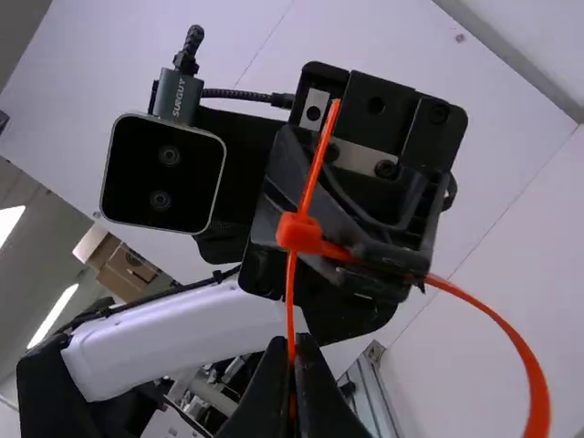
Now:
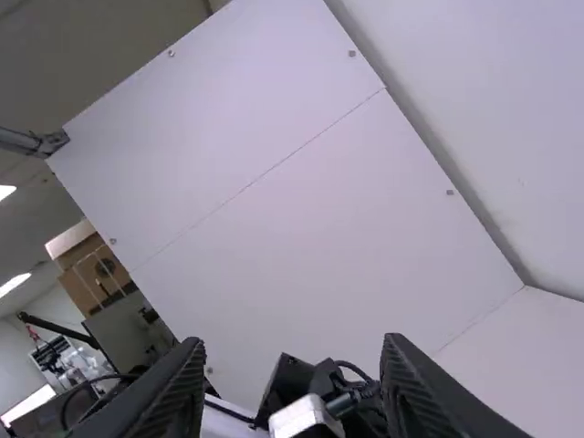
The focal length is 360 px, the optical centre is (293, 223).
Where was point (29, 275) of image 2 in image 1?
[77, 285]
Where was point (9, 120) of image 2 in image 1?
out of view
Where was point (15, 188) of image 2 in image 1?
[24, 207]
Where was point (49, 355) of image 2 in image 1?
hidden
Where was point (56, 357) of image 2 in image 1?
hidden
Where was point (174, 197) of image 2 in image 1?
hidden
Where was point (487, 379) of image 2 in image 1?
[559, 240]
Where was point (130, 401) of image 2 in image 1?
on the gripper
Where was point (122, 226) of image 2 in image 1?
hidden
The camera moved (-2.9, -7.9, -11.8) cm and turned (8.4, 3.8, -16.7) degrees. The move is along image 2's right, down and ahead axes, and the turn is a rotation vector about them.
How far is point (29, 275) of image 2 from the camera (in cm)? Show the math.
In image 1: (77, 285)
Lens distortion: small
With the camera's turn undone = (77, 285) rotated by (-8.4, -3.8, 16.7) degrees = (20, 270)
Shift in x = 20 - 29 = -9 px, too small to triangulate
Depth by eye ~ 383.2 cm
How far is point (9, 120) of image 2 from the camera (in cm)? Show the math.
In image 1: out of view, so can't triangulate
Depth by eye ~ 213.9 cm
